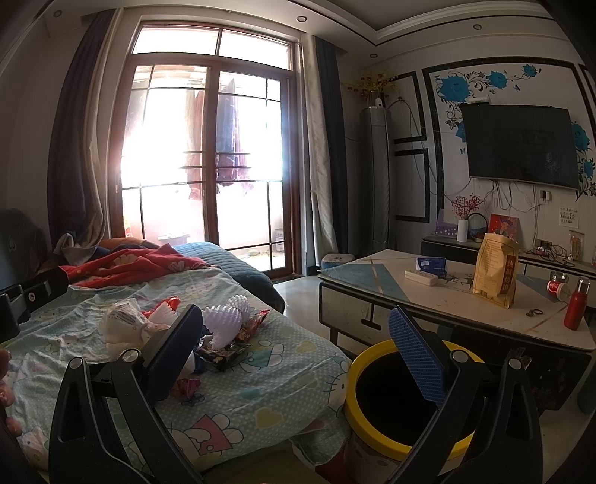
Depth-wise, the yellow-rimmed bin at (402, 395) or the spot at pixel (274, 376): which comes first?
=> the spot at pixel (274, 376)
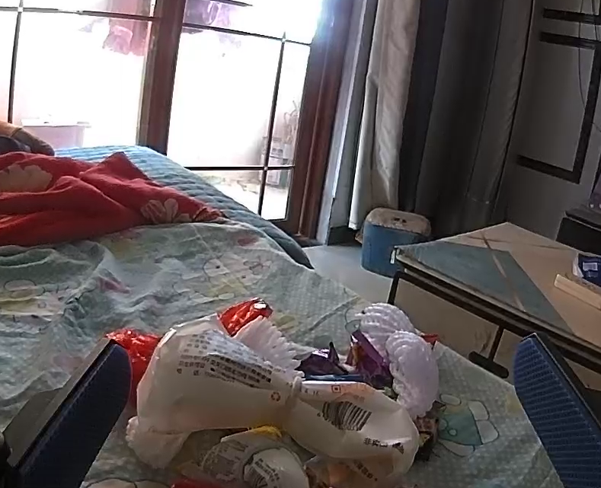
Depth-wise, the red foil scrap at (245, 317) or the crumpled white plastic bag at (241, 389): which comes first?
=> the crumpled white plastic bag
